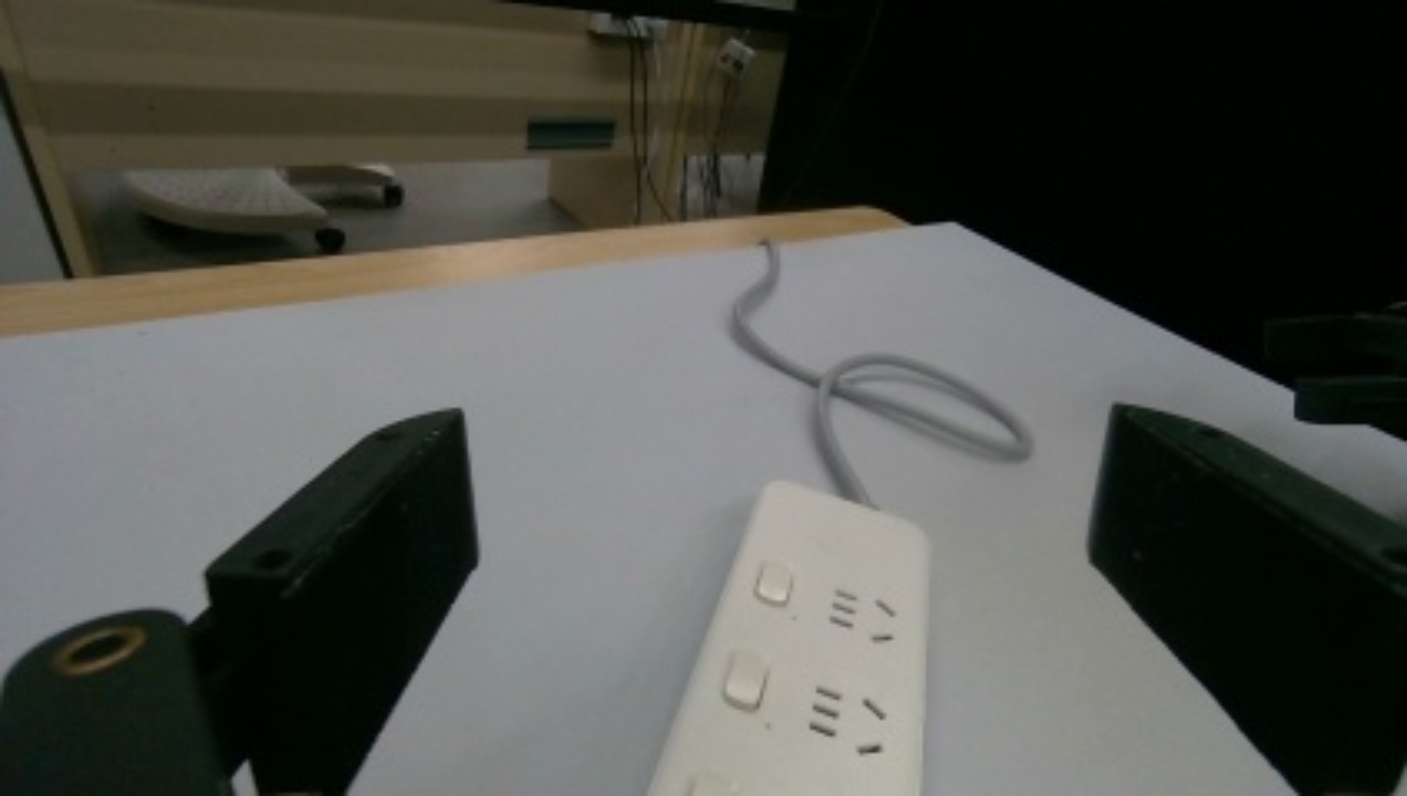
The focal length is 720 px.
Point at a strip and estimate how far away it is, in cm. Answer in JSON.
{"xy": [814, 661], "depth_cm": 22.7}
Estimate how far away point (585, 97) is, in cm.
151.2
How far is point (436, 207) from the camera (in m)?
1.97
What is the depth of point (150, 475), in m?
0.28
